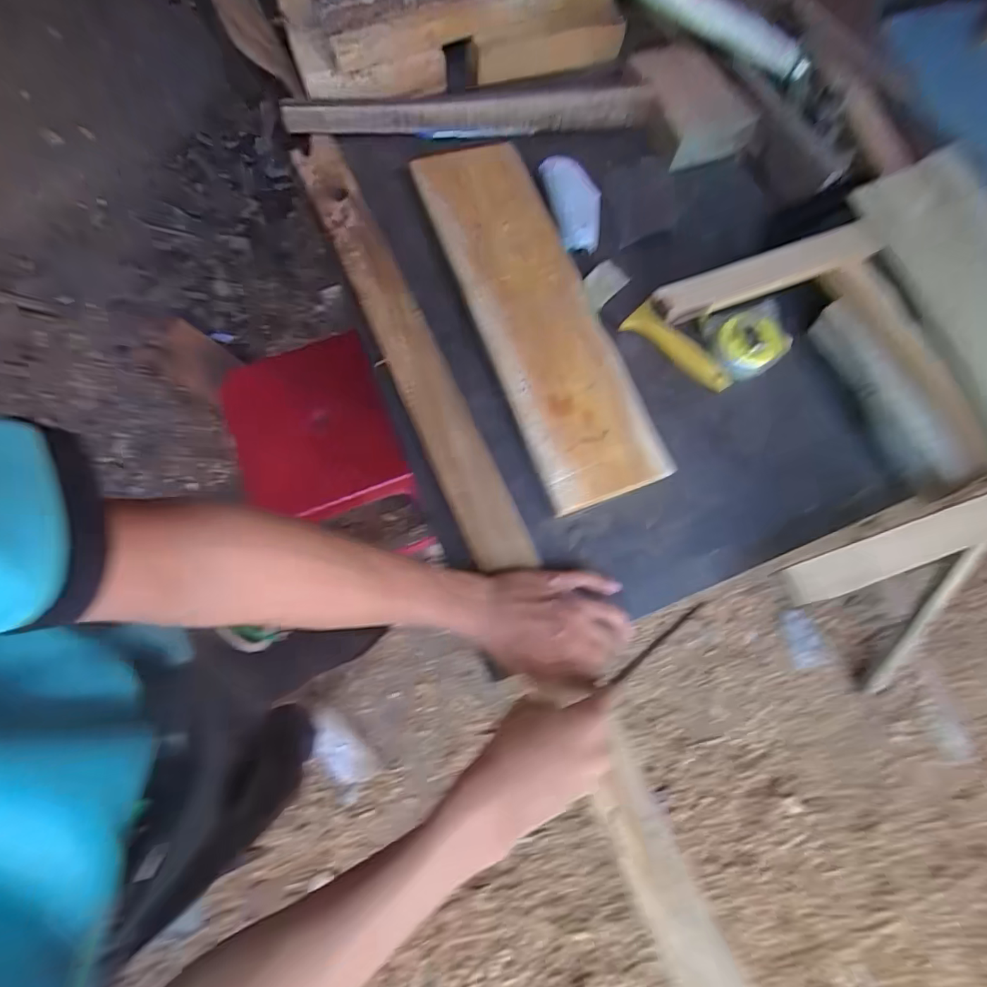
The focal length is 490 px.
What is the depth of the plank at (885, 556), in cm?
38.1
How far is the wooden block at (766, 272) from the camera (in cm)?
44.9
